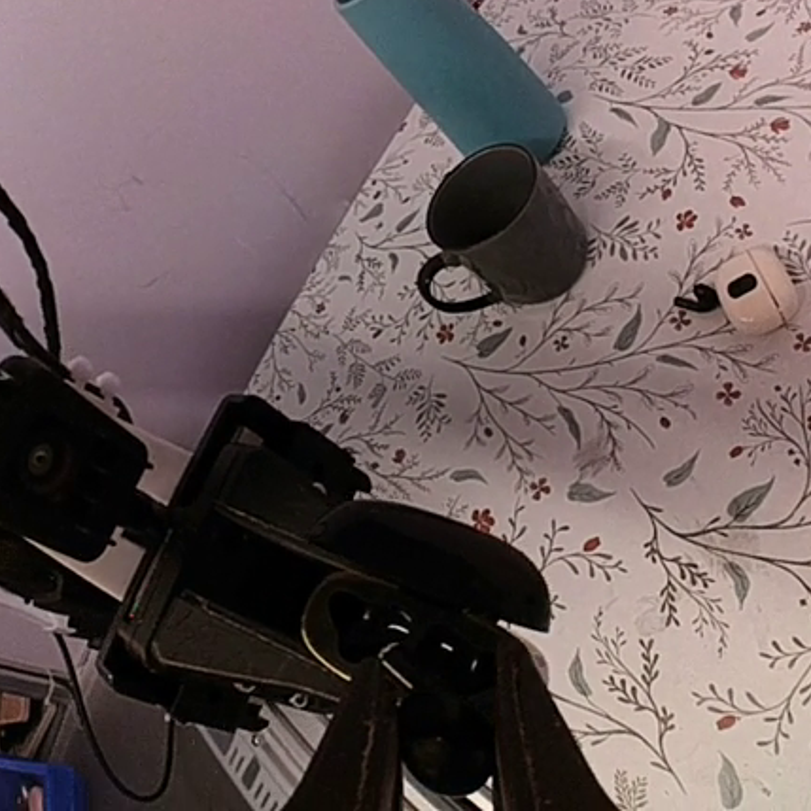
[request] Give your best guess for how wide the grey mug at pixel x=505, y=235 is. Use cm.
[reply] Best guess: 10.3 centimeters.
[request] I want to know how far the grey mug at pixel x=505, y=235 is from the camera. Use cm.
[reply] I'd estimate 40.1 centimeters.
